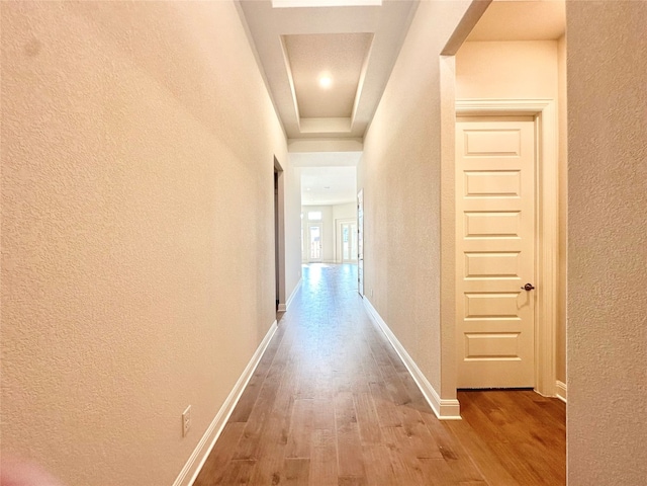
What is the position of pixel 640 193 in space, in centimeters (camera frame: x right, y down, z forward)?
(84, -13, 71)

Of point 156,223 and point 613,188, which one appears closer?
point 613,188

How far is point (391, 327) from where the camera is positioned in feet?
10.5

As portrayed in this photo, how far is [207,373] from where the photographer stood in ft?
5.11

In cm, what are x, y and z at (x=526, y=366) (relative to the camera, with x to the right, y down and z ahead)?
(167, 101, 222)

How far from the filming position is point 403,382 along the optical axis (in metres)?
2.30

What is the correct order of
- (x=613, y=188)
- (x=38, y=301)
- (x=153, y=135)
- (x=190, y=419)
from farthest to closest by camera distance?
(x=190, y=419) > (x=153, y=135) > (x=613, y=188) > (x=38, y=301)

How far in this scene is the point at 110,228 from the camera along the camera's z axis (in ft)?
2.84

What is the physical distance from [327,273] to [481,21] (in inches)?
334

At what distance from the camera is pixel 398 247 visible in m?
2.87

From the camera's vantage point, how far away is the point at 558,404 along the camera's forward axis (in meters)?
2.02

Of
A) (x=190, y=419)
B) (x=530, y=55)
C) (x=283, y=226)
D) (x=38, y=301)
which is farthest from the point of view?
(x=283, y=226)

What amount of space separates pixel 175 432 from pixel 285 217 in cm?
403

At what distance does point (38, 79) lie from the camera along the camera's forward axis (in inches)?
26.0

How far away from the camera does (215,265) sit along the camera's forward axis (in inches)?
66.7

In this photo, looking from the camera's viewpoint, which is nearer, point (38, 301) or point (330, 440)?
point (38, 301)

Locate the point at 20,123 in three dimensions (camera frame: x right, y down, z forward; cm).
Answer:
(-70, -28, 62)

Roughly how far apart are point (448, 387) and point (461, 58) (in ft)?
8.17

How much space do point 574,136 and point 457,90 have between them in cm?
157

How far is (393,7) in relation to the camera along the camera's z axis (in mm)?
2285

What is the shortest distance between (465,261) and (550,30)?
1.85 metres

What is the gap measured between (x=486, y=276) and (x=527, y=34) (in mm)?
1899
